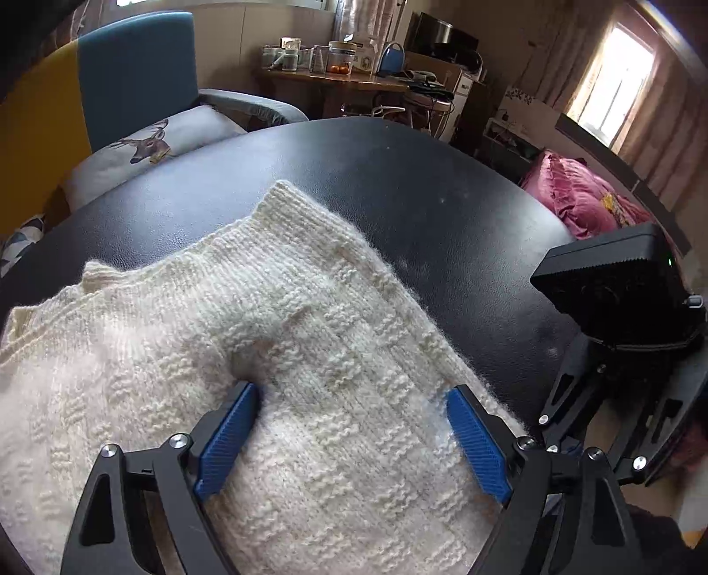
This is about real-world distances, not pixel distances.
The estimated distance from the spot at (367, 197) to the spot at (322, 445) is 23.3 centimeters.
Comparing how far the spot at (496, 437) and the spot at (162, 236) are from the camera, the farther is the spot at (162, 236).
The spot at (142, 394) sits 9.1 centimeters from the camera.
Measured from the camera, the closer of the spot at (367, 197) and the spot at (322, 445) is the spot at (322, 445).
